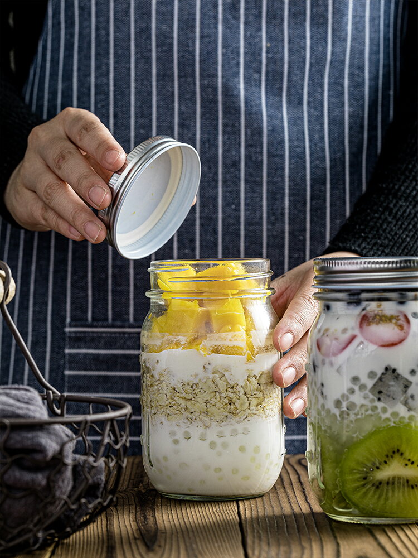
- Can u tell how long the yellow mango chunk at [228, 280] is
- Around 3 cm.
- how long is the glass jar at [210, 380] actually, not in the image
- Around 12 cm.
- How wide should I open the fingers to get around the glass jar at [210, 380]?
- Around 6 cm.
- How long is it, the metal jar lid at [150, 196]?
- Around 7 cm.
